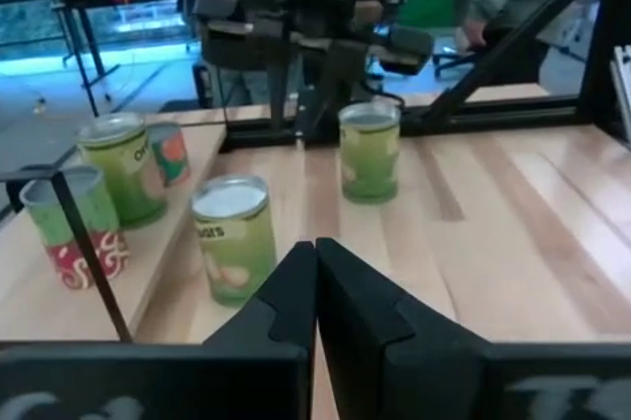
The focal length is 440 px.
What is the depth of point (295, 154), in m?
0.639
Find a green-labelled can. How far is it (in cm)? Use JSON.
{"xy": [367, 119], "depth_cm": 47.8}
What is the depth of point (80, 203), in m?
0.333
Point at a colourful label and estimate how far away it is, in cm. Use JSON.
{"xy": [237, 242], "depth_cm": 34.8}
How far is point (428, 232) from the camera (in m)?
0.449
